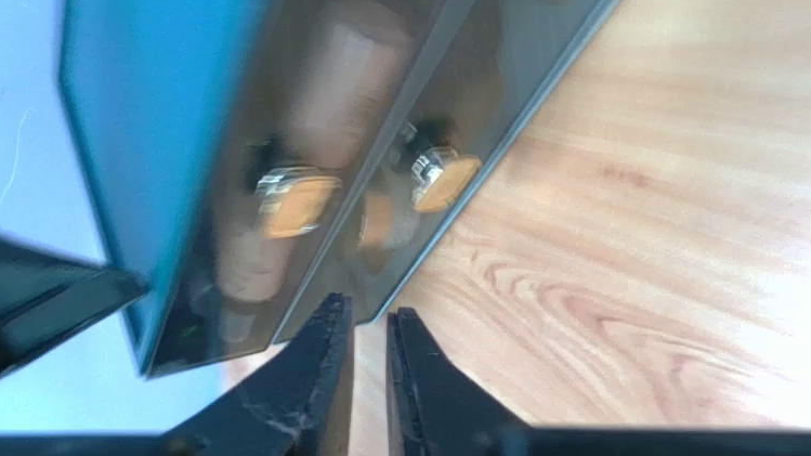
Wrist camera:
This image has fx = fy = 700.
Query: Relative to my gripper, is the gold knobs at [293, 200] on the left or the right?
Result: left
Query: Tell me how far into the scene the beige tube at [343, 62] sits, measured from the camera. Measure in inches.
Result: 10.0 inches
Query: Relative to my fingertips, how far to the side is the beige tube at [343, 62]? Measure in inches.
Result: left: 0.3 inches
